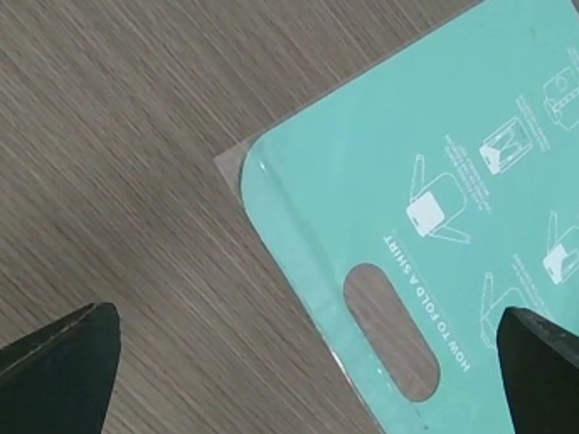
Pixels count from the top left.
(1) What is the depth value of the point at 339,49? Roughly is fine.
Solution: 367mm
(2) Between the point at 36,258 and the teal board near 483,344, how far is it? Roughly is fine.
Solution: 246mm
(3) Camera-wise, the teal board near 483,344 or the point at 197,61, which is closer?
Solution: The point at 197,61
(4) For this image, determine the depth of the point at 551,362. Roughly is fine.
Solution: 113mm
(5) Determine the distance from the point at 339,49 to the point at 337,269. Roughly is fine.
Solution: 122mm
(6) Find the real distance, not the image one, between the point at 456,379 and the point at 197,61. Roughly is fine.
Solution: 220mm
